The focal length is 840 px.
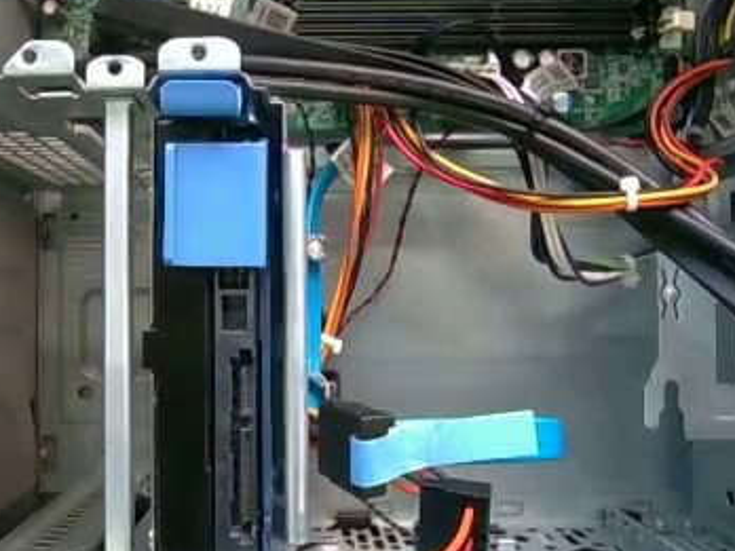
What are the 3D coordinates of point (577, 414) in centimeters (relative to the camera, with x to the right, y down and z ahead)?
(8.2, 5.5, 33.9)

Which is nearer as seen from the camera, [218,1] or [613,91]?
[218,1]

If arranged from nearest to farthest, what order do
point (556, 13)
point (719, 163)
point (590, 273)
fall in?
point (719, 163) → point (590, 273) → point (556, 13)

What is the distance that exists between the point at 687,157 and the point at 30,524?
0.766 feet

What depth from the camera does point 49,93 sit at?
185 mm

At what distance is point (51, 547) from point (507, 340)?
19.3cm

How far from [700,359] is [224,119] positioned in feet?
0.606

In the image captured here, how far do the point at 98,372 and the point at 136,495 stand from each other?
154 mm

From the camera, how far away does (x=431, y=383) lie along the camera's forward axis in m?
0.334

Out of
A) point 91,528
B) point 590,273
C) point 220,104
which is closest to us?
point 220,104

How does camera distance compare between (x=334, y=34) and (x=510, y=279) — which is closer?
(x=334, y=34)

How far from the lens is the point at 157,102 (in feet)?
0.605

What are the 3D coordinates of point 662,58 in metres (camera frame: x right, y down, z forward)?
(0.110, -0.082, 0.331)

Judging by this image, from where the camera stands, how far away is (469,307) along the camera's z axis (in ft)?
1.109

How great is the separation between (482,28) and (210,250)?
0.184m

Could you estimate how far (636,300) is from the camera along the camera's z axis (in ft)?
1.126

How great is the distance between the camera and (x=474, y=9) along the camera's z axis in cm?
32.1

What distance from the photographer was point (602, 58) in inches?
13.01

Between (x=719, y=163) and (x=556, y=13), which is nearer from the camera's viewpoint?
(x=719, y=163)

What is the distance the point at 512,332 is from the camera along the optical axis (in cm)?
33.9

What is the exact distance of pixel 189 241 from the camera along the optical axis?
0.174 m

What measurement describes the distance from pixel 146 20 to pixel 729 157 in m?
0.200

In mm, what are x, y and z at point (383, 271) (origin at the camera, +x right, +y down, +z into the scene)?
(6, -1, 336)
